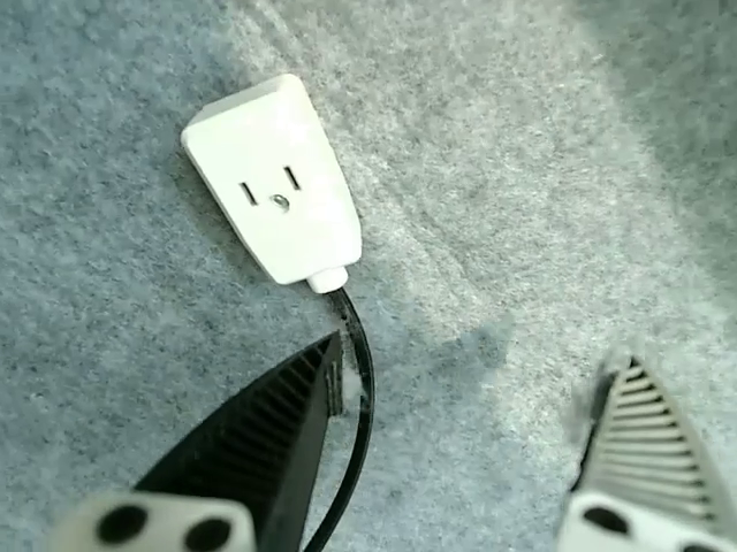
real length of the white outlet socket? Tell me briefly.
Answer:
It's 58 mm long.
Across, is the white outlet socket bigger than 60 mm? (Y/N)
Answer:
N
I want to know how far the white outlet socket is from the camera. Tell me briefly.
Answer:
130 mm, roughly.
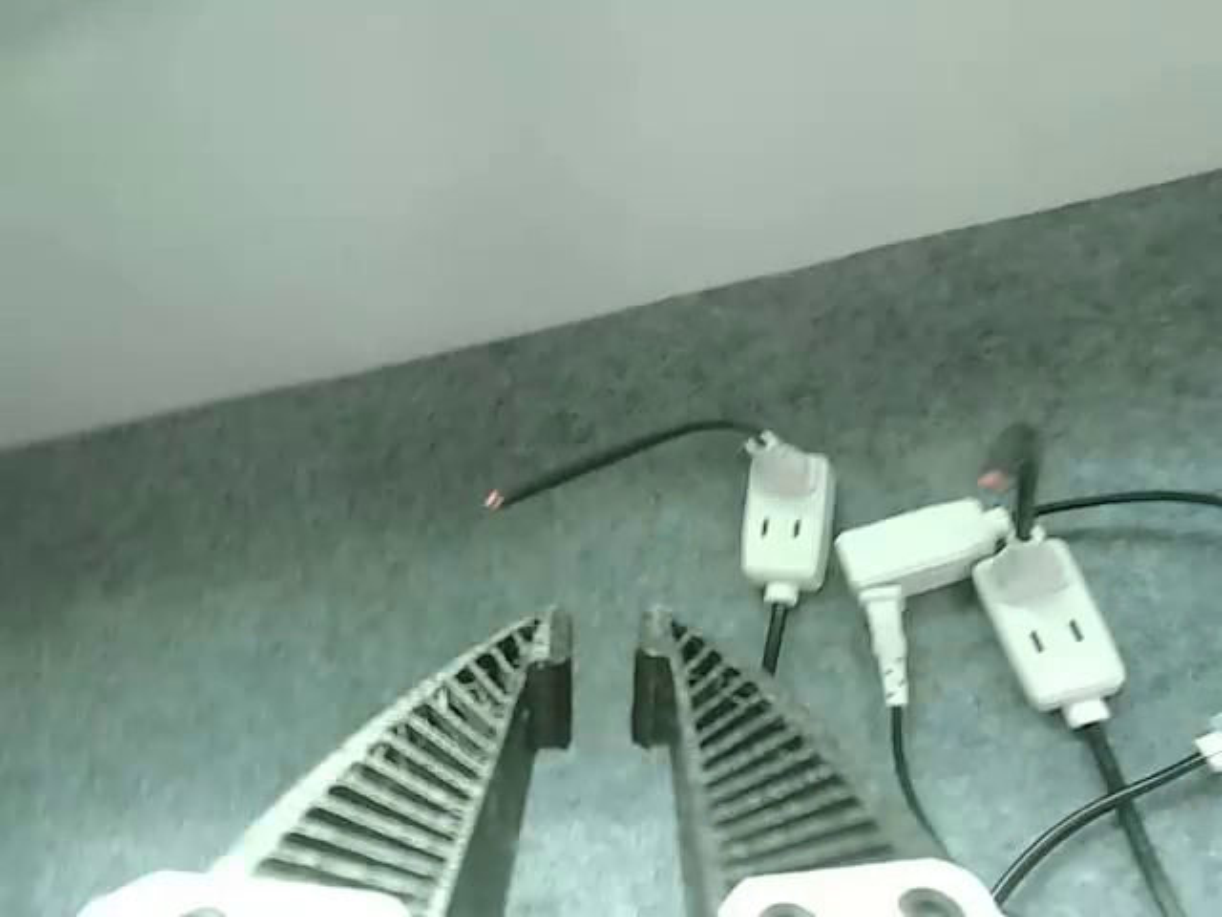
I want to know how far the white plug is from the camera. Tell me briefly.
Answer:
285 mm, roughly.
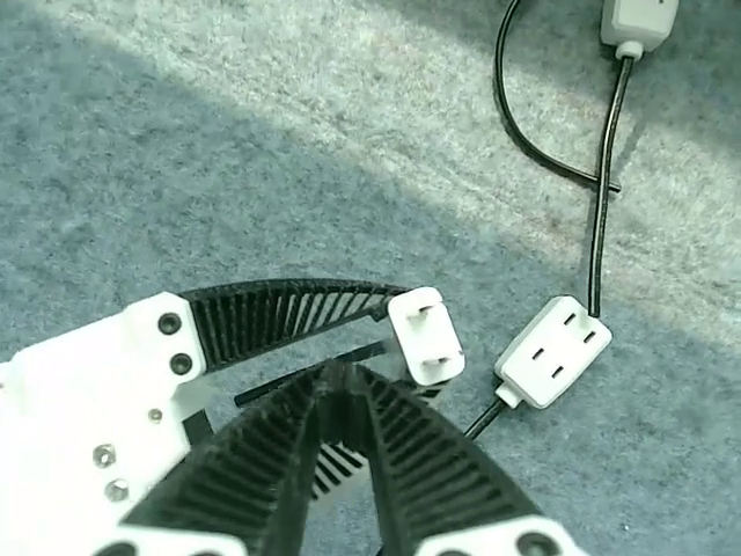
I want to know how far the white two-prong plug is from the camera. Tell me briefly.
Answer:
140 mm, roughly.
